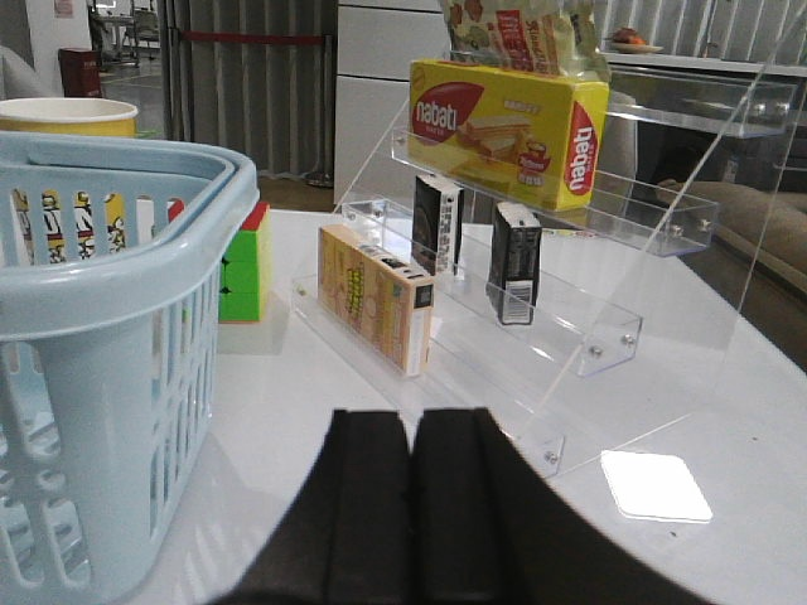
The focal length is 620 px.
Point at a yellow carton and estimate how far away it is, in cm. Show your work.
Location: (513, 132)
Edges: (495, 191), (511, 71)
Size in the image = √((511 - 495)² + (191 - 71)²) = 121 px
Actual size ≈ 9.2 cm
Distance = focal length × actual size / size in the image = 620 × 9.2 / 121 = 47.1 cm
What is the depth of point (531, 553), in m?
0.072
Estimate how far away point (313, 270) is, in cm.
70.6
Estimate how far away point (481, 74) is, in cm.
49.2
